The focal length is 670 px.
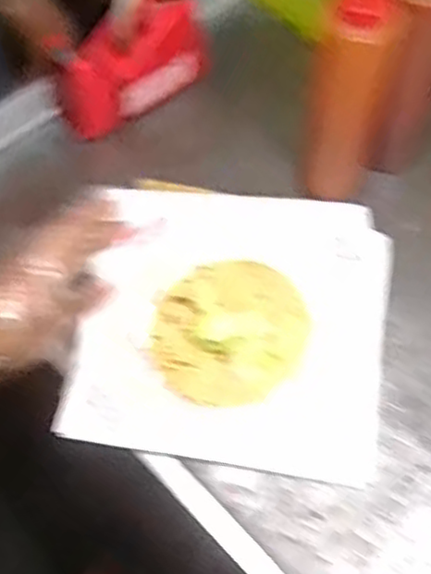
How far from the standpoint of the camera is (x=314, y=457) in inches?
21.02

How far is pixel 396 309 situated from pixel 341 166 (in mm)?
149

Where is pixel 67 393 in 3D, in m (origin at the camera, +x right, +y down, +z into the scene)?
(-0.124, 0.090, 0.560)

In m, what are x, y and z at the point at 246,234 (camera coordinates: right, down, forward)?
(0.030, -0.045, 0.665)

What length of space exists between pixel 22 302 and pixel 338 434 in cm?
26.8

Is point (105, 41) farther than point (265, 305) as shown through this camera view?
Yes

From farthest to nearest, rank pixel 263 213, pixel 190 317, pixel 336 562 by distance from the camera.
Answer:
pixel 263 213 → pixel 190 317 → pixel 336 562

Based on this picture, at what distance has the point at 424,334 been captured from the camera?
1.977 feet

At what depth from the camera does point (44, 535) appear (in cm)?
107.4

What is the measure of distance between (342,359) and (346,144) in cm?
19.8

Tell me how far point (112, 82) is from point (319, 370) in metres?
0.349

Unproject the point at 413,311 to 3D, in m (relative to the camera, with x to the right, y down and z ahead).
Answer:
(0.181, 0.025, 0.615)

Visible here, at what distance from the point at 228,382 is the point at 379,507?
0.546 ft

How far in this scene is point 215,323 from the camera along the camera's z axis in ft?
1.981

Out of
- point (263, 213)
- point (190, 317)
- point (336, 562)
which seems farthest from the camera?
point (263, 213)

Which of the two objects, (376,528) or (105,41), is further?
(105,41)

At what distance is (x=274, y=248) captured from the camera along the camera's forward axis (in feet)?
2.156

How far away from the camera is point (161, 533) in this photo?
0.979m

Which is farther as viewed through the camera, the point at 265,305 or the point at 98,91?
the point at 98,91

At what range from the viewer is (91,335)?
1.975 feet

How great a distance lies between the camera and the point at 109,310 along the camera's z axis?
2.042ft

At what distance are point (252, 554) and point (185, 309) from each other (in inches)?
8.94

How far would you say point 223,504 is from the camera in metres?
0.517
